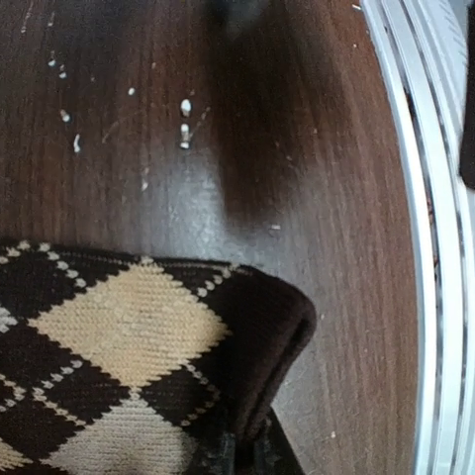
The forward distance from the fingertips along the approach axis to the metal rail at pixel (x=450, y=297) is 0.066m.
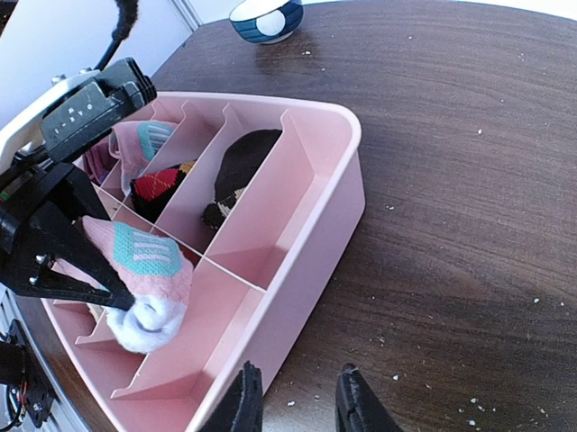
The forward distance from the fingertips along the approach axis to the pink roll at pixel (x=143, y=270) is 0.061m.
